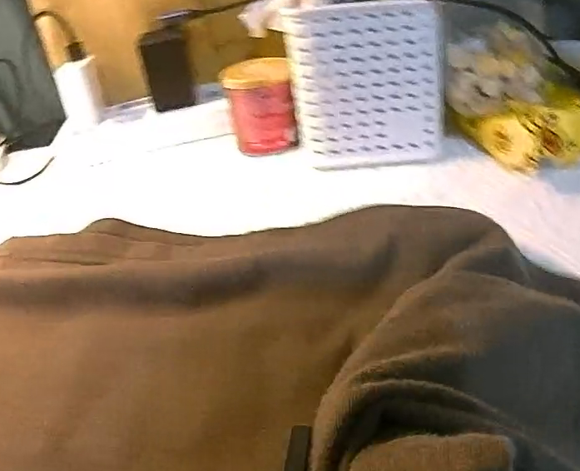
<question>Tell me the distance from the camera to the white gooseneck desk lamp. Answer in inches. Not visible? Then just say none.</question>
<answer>none</answer>
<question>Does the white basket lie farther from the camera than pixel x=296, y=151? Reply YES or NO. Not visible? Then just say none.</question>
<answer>NO</answer>
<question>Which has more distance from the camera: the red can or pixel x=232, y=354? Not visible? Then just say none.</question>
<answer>the red can</answer>
